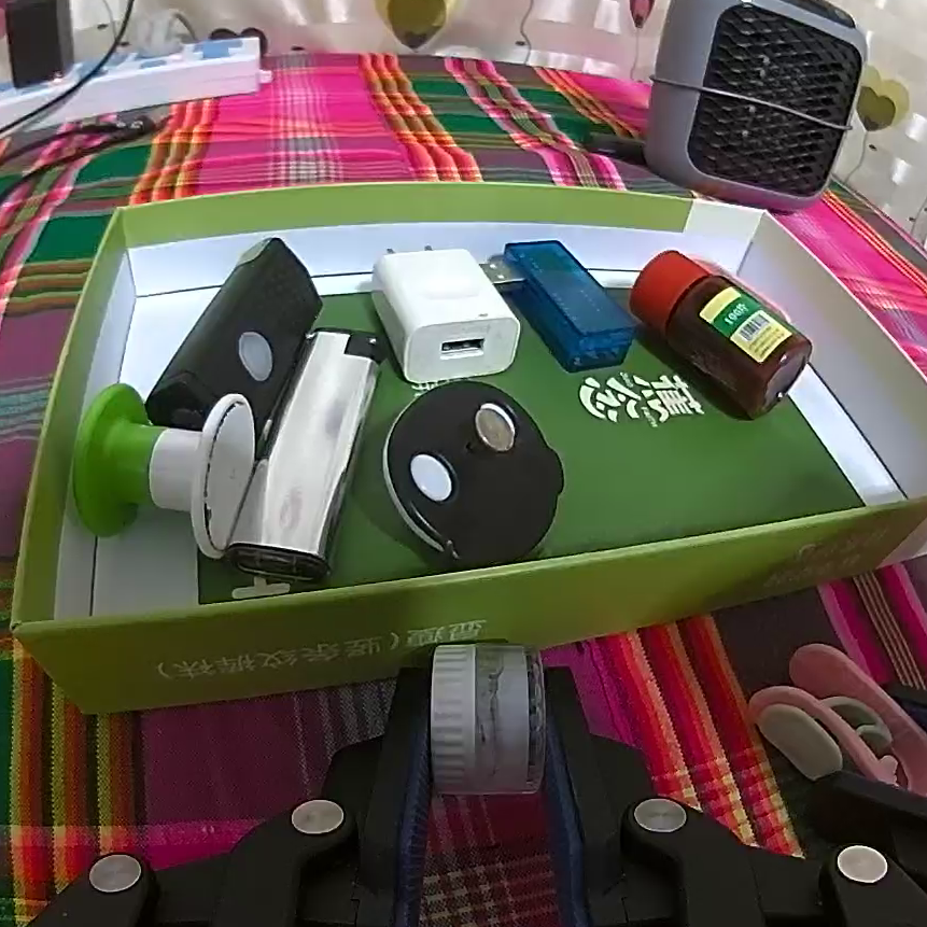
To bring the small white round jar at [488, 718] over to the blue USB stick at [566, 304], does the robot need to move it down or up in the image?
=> up
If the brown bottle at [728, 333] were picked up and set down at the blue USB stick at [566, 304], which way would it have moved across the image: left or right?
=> left
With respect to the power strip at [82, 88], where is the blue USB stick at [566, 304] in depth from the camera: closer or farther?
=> closer
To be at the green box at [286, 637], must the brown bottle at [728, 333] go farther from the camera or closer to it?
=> closer
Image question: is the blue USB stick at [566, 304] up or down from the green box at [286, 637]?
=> up
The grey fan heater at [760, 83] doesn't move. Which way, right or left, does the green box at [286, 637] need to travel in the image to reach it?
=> right
